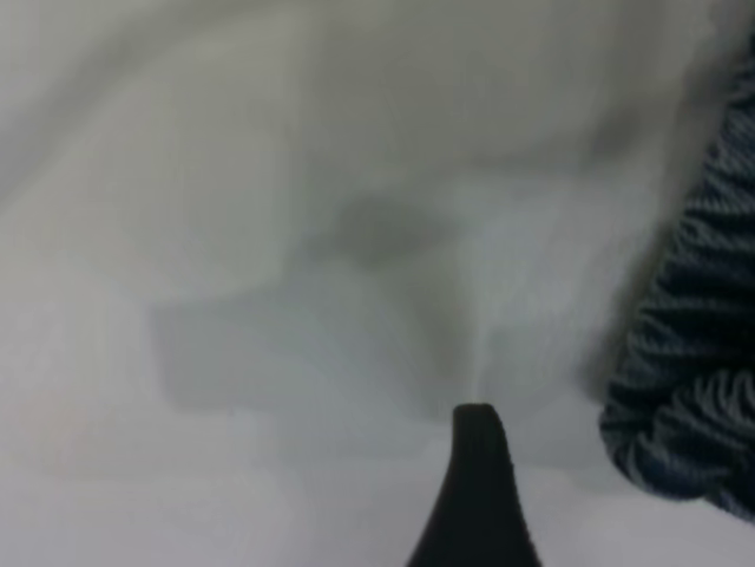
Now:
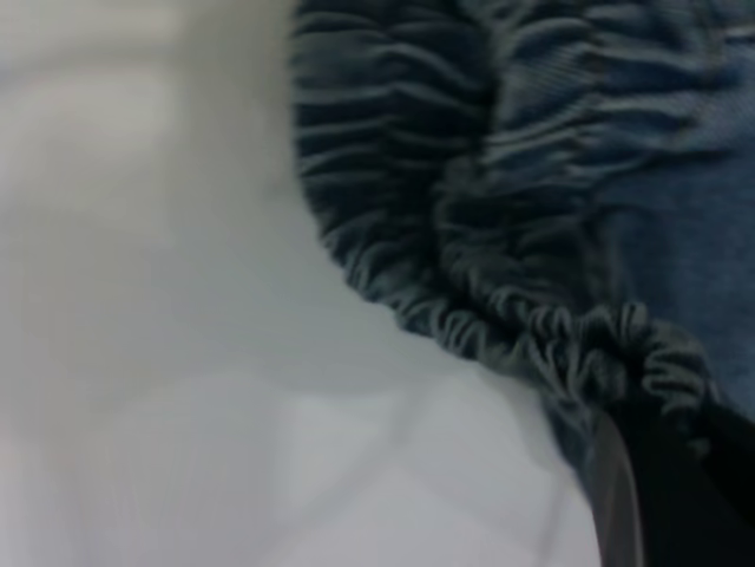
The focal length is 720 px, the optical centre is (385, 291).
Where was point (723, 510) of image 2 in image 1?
on the gripper
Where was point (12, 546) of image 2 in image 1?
[136, 336]
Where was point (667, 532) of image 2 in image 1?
on the gripper
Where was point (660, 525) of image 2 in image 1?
on the gripper
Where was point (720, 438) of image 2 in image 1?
on the gripper
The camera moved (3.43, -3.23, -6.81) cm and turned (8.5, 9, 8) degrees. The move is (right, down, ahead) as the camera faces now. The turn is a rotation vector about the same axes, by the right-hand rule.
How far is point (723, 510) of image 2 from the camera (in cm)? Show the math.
Same point in image 1: it moves with the camera, so can't triangulate
Estimated depth: about 10.2 cm
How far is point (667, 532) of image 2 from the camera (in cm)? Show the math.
Same point in image 1: it moves with the camera, so can't triangulate
Estimated depth: about 8.7 cm
